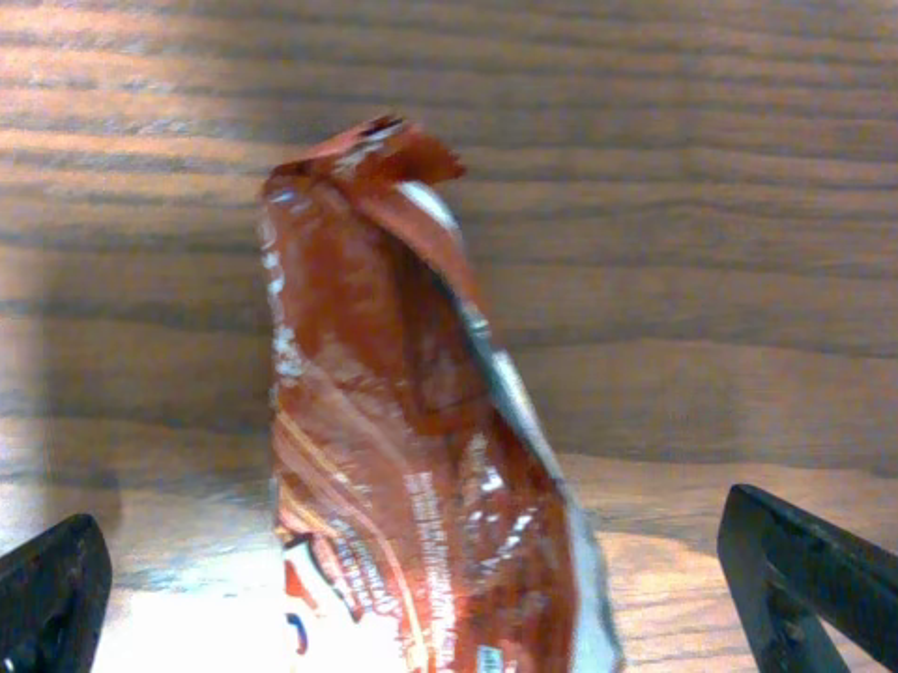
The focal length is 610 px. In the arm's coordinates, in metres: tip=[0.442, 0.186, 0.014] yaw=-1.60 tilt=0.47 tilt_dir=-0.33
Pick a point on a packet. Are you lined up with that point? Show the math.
Packet: at (446, 580)
Spot straight below the gripper: (395, 556)
Gap right in the picture ≈ 0.008 m
Gap up in the picture ≈ -0.003 m
Picture right, in the arm's axes = (cos(yaw), sin(yaw)) = (cos(-1.60), sin(-1.60)) = (-0.029, -1.000)
Picture up, in the arm's axes = (-sin(yaw), cos(yaw)) = (1.000, -0.029)
Move = gap right × picture right + gap up × picture up = 0.008 × (-0.029, -1.000) + (-0.003) × (1.000, -0.029) = (-0.003, -0.008) m
Goal = tip + move = (0.442, 0.186) + (-0.003, -0.008) = (0.439, 0.178) m
Distance to move = √((-0.003)² + (-0.008)²) = 0.009 m
Lined up (within 0.02 m)? 0.009 < 0.02, so yes
